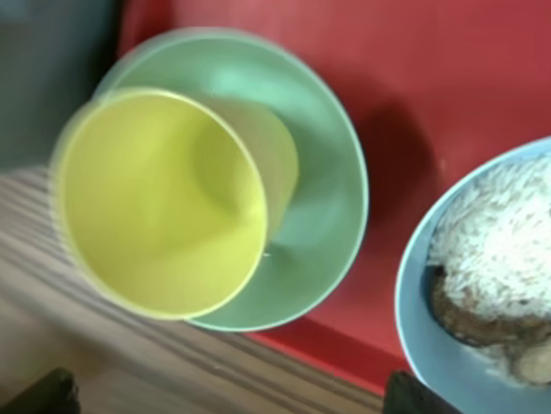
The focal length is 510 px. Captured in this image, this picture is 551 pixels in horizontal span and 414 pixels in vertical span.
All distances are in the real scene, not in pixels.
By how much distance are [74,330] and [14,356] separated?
0.203 feet

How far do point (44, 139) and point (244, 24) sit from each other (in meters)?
0.106

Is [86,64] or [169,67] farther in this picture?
[86,64]

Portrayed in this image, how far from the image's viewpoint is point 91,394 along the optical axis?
315 mm

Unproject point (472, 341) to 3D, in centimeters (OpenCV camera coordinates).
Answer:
(7.6, 5.2, 20.4)

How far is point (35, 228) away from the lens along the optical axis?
0.289 m

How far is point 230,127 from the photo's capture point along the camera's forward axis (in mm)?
145

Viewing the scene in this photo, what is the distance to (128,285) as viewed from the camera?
173mm

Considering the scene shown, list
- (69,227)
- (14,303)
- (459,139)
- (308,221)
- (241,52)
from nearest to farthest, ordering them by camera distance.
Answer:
1. (69,227)
2. (241,52)
3. (459,139)
4. (308,221)
5. (14,303)

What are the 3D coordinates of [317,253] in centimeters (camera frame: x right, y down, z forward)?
(1.7, 2.0, 21.9)

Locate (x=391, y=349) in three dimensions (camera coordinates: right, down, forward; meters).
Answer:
(0.054, 0.067, 0.243)

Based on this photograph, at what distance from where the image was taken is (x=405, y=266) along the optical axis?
0.599 ft

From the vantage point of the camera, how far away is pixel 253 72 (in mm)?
209

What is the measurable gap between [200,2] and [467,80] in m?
0.117

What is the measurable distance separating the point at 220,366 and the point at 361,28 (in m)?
0.186

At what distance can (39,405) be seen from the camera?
2.90 inches

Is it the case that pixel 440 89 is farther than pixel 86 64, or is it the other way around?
pixel 86 64

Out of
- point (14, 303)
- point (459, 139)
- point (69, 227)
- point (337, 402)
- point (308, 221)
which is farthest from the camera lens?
point (14, 303)

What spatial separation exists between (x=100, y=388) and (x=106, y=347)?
0.032m

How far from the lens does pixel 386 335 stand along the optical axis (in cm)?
24.2

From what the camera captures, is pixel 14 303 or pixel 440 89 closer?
pixel 440 89

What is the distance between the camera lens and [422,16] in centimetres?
20.2

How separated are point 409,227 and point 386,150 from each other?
35 mm
